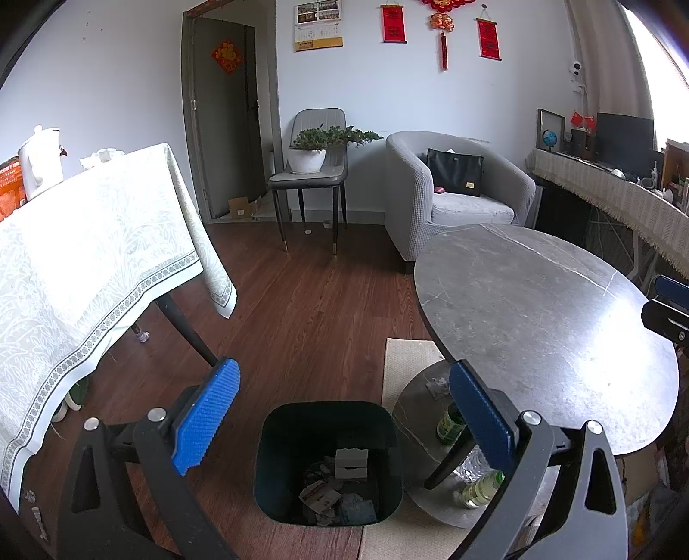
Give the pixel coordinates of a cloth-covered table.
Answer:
(86,259)

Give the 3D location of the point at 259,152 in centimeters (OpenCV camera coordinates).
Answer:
(-86.2, -138.7, 242.6)

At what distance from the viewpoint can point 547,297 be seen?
0.859ft

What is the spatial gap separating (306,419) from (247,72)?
287.0 cm

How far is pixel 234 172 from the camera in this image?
7.256ft

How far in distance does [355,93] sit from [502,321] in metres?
1.649

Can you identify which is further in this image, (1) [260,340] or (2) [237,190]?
(2) [237,190]

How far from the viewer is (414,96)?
1.274 meters

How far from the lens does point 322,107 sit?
1418 millimetres

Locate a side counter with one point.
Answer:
[625,194]

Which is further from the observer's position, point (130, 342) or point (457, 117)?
point (457, 117)

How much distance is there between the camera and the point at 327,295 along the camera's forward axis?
1.152m

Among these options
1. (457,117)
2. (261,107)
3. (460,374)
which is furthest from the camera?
(261,107)

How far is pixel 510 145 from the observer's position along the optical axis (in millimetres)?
1291

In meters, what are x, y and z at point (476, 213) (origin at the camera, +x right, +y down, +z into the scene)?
(0.593, -0.319, 1.030)

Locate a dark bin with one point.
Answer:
(276, 465)

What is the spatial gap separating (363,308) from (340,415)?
650 millimetres

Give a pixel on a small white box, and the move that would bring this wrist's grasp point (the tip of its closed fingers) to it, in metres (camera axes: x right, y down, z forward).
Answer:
(351,463), offset (0.021, 0.366, 0.368)

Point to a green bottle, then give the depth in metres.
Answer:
[450, 424], 0.420 metres

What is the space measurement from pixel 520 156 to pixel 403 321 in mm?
1412

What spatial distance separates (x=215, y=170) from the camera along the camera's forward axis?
6.589ft

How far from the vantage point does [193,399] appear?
78 millimetres
